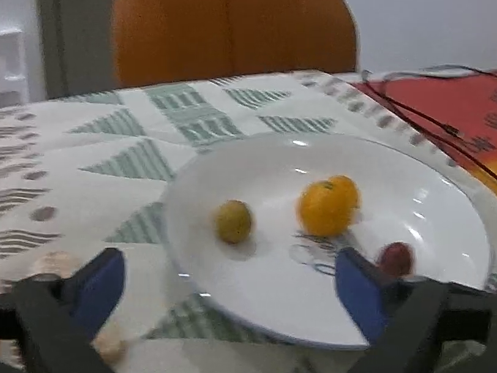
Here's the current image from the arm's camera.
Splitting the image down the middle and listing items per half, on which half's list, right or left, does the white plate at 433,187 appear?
right

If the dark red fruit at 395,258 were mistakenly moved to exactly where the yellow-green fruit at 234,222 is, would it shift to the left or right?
left

